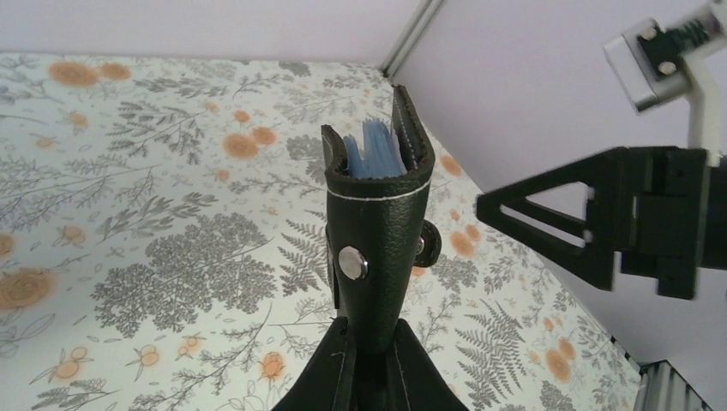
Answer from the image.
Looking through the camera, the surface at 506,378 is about 42.2 cm away.
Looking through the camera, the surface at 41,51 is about 38.5 cm away.
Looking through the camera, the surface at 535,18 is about 59.3 cm away.
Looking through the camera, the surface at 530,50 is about 60.9 cm away.
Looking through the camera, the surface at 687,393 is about 57.3 cm away.
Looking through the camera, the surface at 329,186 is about 6.9 cm away.
